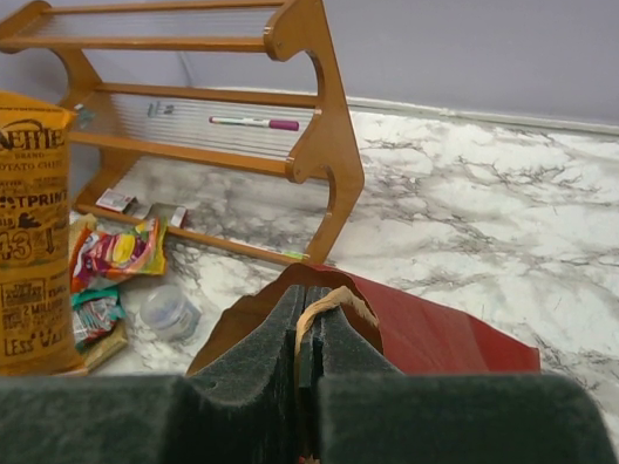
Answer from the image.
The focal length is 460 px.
how far apart the point at [247, 75] and the point at [498, 181]
[m]
0.582 meters
Find out if the point at [572, 199] is farther than 0.9 meters from the camera
no
Say which is nearer to the lens: the point at [249, 42] or the point at [156, 241].
the point at [249, 42]
How far is the point at [408, 401] away from the point at [572, 199] in m?
0.659 meters
Need depth of the point at [498, 181] from the camera. [m]
0.647 meters
Which is closer: the point at [427, 288], the point at [247, 75]?
the point at [427, 288]
